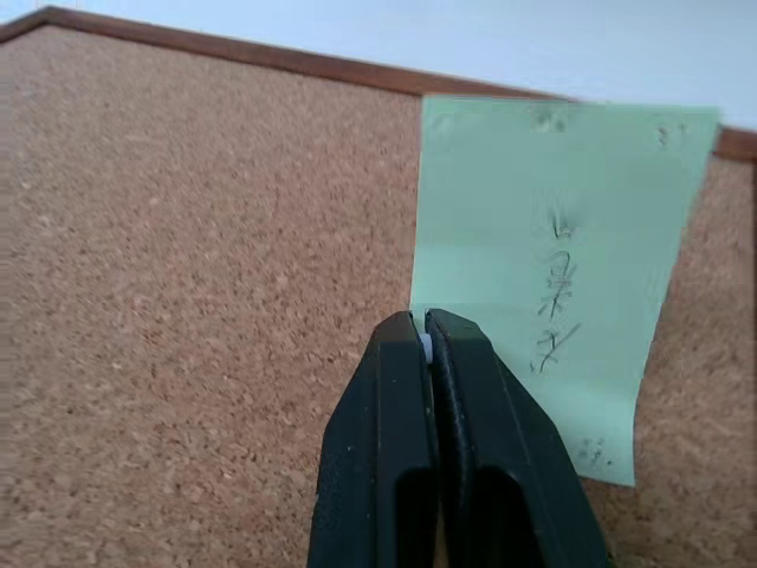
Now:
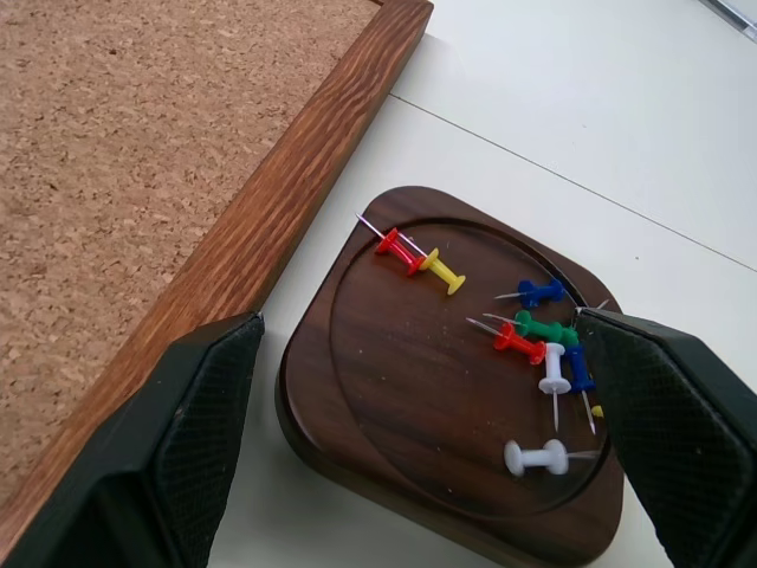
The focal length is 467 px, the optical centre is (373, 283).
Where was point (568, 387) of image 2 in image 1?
out of view
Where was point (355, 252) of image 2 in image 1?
out of view
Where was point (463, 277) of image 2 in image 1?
out of view
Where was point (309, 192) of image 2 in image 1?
out of view
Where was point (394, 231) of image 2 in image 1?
out of view
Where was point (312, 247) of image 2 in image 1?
out of view
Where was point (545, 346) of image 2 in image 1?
out of view
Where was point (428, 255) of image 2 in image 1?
out of view
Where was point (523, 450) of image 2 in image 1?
out of view
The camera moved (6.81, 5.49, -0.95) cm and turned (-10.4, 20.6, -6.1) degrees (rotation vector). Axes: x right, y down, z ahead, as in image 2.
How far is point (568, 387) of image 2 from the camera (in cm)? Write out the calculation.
In image 1: out of view, so can't triangulate
Depth by eye ≈ 12.5 cm
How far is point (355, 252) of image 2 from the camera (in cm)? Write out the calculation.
In image 1: out of view, so can't triangulate
Depth by eye ≈ 12.7 cm
